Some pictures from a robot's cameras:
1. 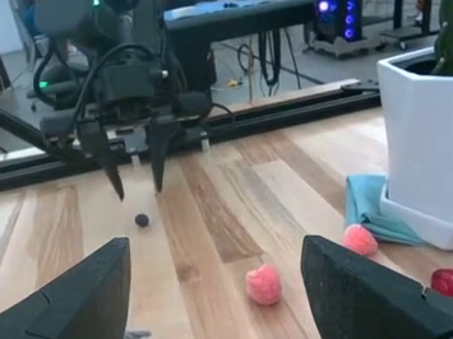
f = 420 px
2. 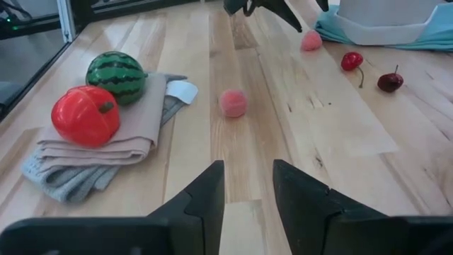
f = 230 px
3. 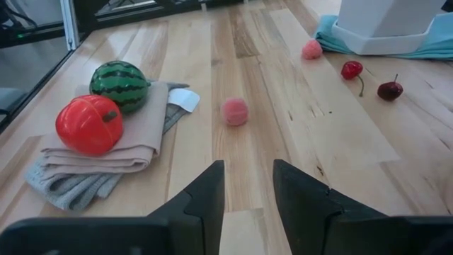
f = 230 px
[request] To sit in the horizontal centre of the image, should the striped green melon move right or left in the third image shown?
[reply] Right.
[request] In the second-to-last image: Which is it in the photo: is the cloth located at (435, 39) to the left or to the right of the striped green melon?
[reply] Right.
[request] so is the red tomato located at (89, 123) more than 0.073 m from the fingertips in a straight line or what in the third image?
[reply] Yes.
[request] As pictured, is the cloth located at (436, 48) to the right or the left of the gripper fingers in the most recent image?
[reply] Right.
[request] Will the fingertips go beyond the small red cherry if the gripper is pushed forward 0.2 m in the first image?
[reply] Yes.
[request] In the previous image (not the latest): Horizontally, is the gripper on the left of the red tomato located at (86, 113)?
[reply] No.
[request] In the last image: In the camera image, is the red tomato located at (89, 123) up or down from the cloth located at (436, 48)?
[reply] Down.
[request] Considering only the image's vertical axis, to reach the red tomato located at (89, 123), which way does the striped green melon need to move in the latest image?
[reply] Down.
